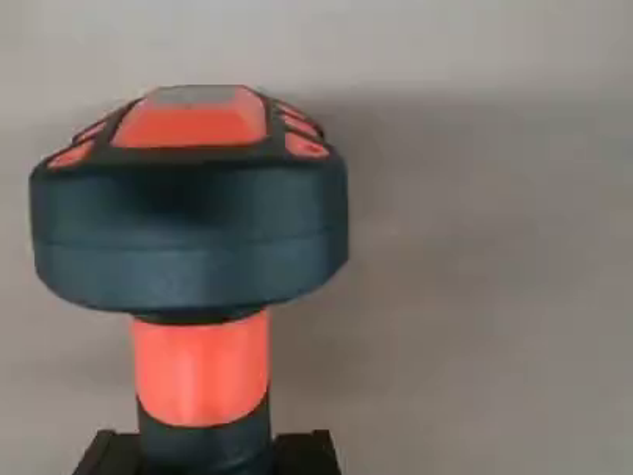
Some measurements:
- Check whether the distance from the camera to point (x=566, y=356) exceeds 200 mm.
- yes
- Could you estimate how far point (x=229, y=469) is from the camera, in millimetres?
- 111 mm
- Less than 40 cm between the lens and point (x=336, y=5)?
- yes
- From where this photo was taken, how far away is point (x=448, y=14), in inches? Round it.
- 9 in
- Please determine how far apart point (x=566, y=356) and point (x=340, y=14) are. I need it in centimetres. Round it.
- 17 cm
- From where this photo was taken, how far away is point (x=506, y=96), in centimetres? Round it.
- 23 cm
